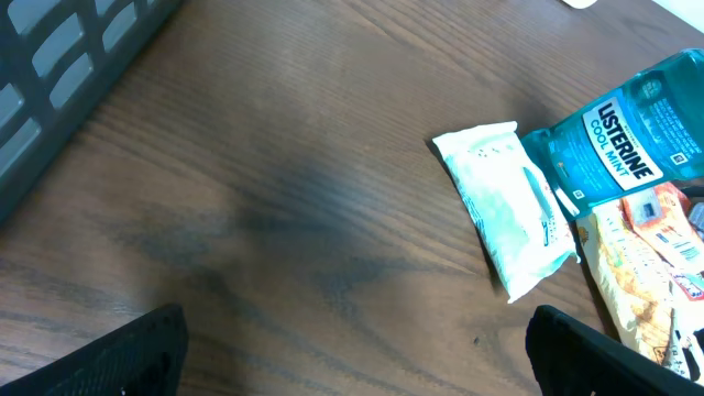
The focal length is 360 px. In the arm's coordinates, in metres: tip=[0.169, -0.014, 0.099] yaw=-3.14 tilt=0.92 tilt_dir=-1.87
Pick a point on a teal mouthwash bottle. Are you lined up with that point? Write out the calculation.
Teal mouthwash bottle: pixel (624, 146)
Spot straight below the gripper: (277, 336)
Error right in the image ≈ 0.192 m
Error up in the image ≈ 0.114 m
Image right, in the arm's axes = (cos(yaw), sin(yaw)) = (cos(-3.14), sin(-3.14)) = (-1.000, -0.002)
Image up, in the arm's axes = (-sin(yaw), cos(yaw)) = (0.002, -1.000)
Move = error right · image right + error up · image up = 0.192 · (-1.000, -0.002) + 0.114 · (0.002, -1.000) = (-0.192, -0.114) m
Target = tip + move = (0.169, -0.014) + (-0.192, -0.114) = (-0.023, -0.128) m
Length of the move = √((-0.192)² + (-0.114)²) = 0.223 m
Lined up (within 0.02 m)? 0.223 ≥ 0.02, so no
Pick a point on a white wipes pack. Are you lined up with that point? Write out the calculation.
White wipes pack: pixel (504, 190)
Spot straight below the gripper: (277, 336)
Error right in the image ≈ 0.137 m
Error up in the image ≈ 0.094 m
Image right, in the arm's axes = (cos(yaw), sin(yaw)) = (cos(-3.14), sin(-3.14)) = (-1.000, -0.002)
Image up, in the arm's axes = (-sin(yaw), cos(yaw)) = (0.002, -1.000)
Move = error right · image right + error up · image up = 0.137 · (-1.000, -0.002) + 0.094 · (0.002, -1.000) = (-0.137, -0.094) m
Target = tip + move = (0.169, -0.014) + (-0.137, -0.094) = (0.032, -0.108) m
Length of the move = √((-0.137)² + (-0.094)²) = 0.166 m
Lined up (within 0.02 m)? 0.166 ≥ 0.02, so no
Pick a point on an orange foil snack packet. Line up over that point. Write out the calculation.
Orange foil snack packet: pixel (656, 208)
Spot straight below the gripper: (277, 336)
Error right in the image ≈ 0.295 m
Error up in the image ≈ 0.105 m
Image right, in the arm's axes = (cos(yaw), sin(yaw)) = (cos(-3.14), sin(-3.14)) = (-1.000, -0.002)
Image up, in the arm's axes = (-sin(yaw), cos(yaw)) = (0.002, -1.000)
Move = error right · image right + error up · image up = 0.295 · (-1.000, -0.002) + 0.105 · (0.002, -1.000) = (-0.295, -0.106) m
Target = tip + move = (0.169, -0.014) + (-0.295, -0.106) = (-0.126, -0.120) m
Length of the move = √((-0.295)² + (-0.106)²) = 0.313 m
Lined up to begin with (within 0.02 m)? 0.313 ≥ 0.02, so no
